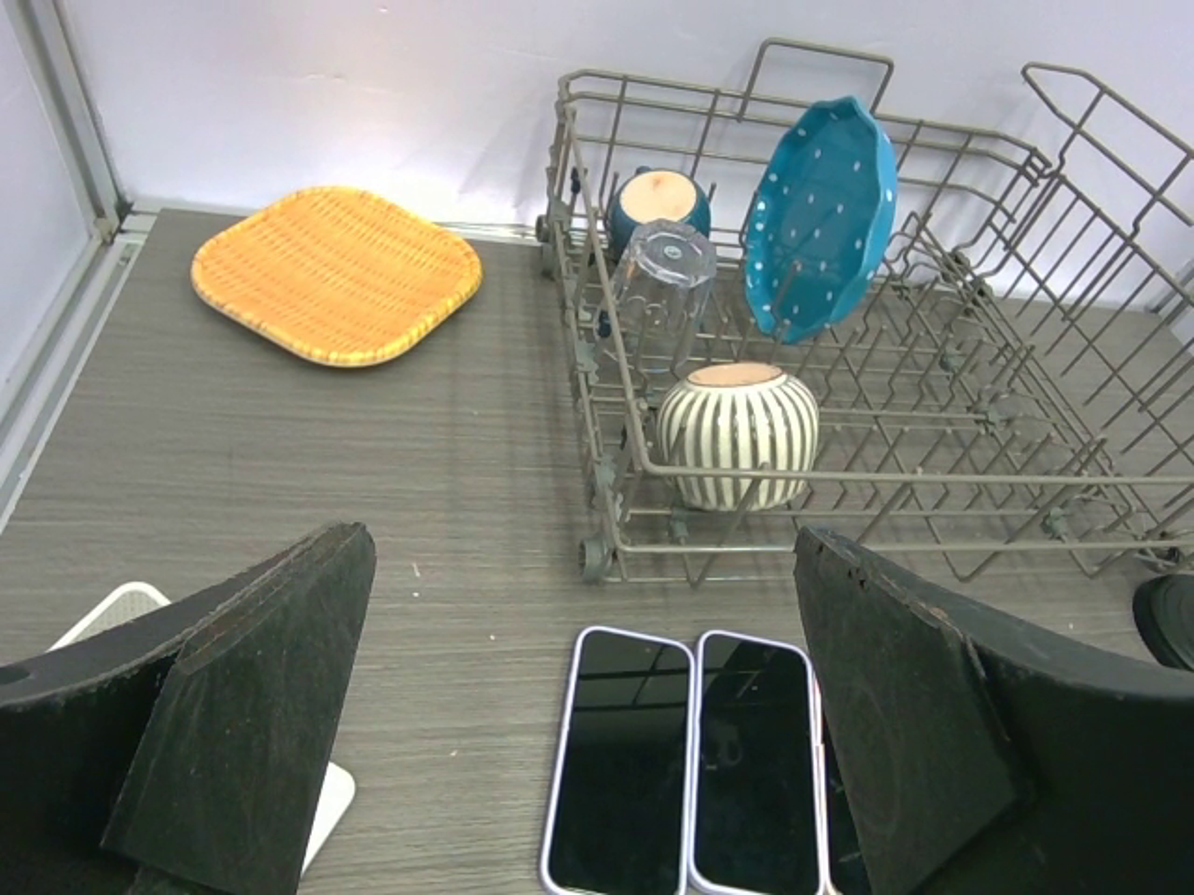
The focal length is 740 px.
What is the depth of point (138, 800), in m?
0.07
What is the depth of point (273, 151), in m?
0.67
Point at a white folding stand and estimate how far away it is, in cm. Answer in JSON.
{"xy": [135, 597], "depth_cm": 30.2}
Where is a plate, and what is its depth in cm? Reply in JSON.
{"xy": [823, 213], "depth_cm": 58.7}
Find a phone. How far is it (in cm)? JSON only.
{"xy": [620, 784], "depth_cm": 39.7}
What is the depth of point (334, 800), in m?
0.37
